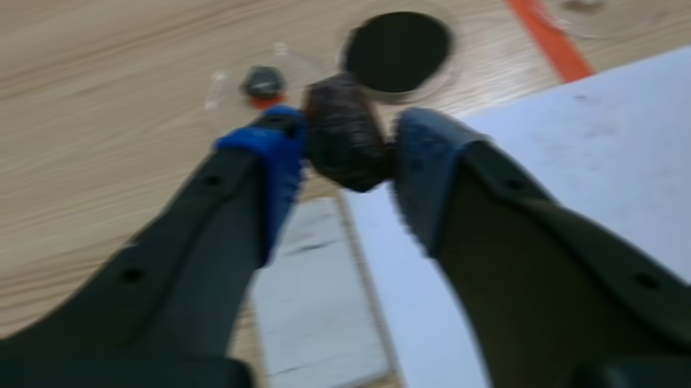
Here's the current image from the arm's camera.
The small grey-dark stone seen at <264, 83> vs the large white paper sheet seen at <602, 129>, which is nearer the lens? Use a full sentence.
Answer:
In the depth comparison of the small grey-dark stone seen at <264, 83> and the large white paper sheet seen at <602, 129>, the closer one is the large white paper sheet.
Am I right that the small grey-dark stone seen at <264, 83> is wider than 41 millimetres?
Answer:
Nope.
